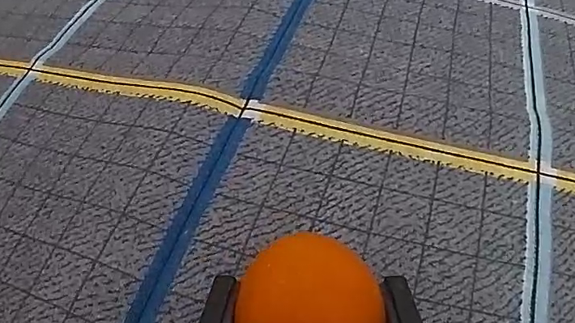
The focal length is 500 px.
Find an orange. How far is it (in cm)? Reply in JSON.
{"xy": [309, 316], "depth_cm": 9.8}
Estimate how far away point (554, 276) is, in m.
0.13
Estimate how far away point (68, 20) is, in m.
0.22
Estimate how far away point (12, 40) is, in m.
0.21
